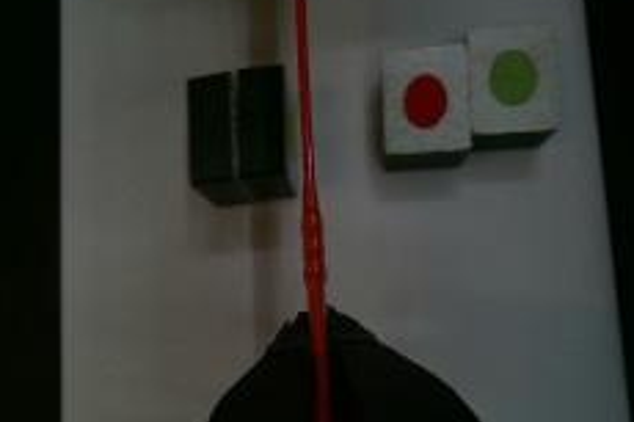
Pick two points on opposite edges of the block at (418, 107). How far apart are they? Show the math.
Physical span ≈ 3.7 cm
Edge pixels: (384, 107), (467, 107)
Apparent span = 467 − 384 = 83 px
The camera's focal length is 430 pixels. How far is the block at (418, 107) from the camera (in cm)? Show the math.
Depth = focal length × physical span ÷ apparent span = 430 × 3.7 ÷ 83 = 19.2 cm
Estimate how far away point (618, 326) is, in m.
0.20
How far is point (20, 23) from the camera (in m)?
0.26
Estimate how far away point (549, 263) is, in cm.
20.2
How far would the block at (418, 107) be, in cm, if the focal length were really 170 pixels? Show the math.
Depth = focal length × physical span ÷ apparent span = 170 × 3.7 ÷ 83 = 7.6 cm
